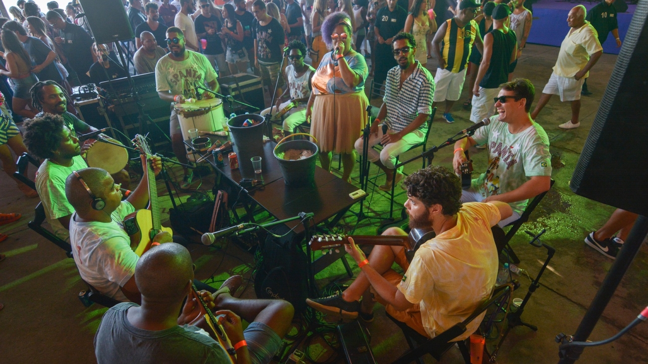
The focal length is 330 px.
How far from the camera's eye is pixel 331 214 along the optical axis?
2498 millimetres

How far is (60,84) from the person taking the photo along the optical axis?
5.56 metres

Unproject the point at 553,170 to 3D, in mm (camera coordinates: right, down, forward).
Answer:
(3073, -161, 4398)

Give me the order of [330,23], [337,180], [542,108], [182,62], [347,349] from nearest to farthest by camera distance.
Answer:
[347,349] < [337,180] < [330,23] < [182,62] < [542,108]

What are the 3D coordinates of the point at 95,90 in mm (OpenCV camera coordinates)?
(-3396, -1363, 4871)

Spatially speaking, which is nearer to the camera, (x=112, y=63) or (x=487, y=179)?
(x=487, y=179)

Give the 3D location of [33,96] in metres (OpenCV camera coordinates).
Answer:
(-3.11, -0.91, 3.50)

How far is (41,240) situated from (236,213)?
2.36 m

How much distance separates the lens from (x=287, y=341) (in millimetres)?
2539

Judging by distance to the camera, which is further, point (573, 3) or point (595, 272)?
point (573, 3)

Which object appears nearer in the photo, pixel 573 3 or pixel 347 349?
pixel 347 349

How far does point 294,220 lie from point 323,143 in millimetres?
1699

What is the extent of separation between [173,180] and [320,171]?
2719 mm

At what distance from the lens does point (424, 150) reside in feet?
12.8

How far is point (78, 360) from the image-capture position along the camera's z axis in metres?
2.51

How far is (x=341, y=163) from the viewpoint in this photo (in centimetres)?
496

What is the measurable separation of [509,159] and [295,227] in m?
1.88

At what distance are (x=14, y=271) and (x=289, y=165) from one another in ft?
10.4

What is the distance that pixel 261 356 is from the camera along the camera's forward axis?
1729mm

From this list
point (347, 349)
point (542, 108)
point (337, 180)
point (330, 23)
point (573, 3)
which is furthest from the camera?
point (573, 3)

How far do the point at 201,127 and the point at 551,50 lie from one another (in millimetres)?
10533

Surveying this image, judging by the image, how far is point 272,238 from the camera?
2.65 meters

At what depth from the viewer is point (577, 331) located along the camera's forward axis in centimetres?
132
